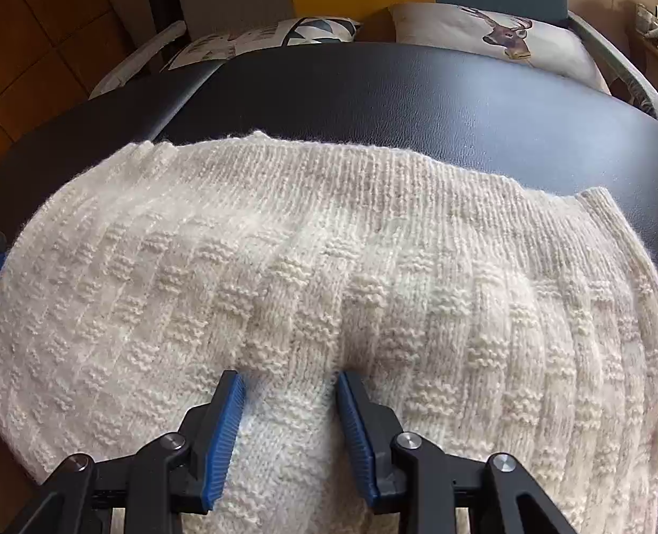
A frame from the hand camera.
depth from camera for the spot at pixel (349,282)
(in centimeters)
12.6
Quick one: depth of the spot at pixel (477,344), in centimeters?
10.7
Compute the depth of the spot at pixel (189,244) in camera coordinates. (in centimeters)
14.5
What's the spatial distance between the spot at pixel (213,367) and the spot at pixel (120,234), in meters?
0.101
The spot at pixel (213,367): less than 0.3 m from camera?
Yes.
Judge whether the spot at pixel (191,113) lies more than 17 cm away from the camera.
Yes.
